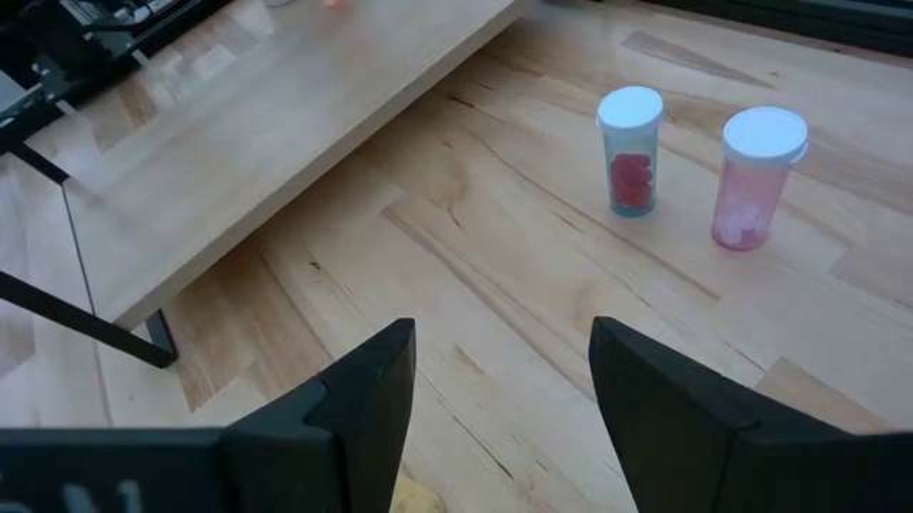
[request] Determine whether the gripper lies to the right or left of the pink bottle at pixel x=755, y=174 in image coordinates. Answer in JSON.
[reply] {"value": "left"}
[request] Should the gripper move down or up in the image if it needs to close in on the pink bottle at pixel x=755, y=174? Answer in JSON.
[reply] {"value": "up"}
[request] In which direction, left or right, would the teal bottle at pixel x=632, y=150 need to slide to be horizontally centred in this wrist-camera image? Answer in JSON.
[reply] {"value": "left"}
